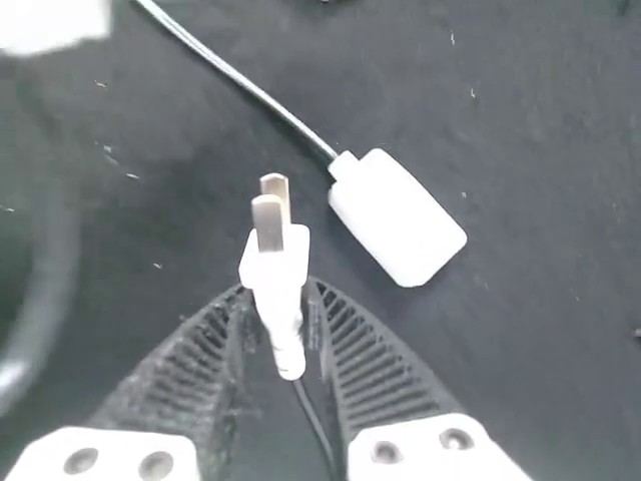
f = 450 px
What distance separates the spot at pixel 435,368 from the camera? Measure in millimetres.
From the viewpoint of this photo, the spot at pixel 435,368 is 183 millimeters away.
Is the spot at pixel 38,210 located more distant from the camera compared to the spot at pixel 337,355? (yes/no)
Yes.
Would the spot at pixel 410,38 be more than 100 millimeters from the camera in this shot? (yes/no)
Yes.
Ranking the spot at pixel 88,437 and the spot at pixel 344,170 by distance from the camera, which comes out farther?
Ranking the spot at pixel 88,437 and the spot at pixel 344,170 by depth, the farther comes out as the spot at pixel 344,170.
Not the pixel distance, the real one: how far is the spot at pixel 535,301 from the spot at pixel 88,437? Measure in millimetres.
The segment joining the spot at pixel 535,301 and the spot at pixel 88,437 has a length of 177 millimeters.
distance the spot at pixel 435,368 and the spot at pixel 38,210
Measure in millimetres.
From the spot at pixel 435,368 to the spot at pixel 38,210 it is 165 millimeters.
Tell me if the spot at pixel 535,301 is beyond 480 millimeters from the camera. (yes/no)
No.
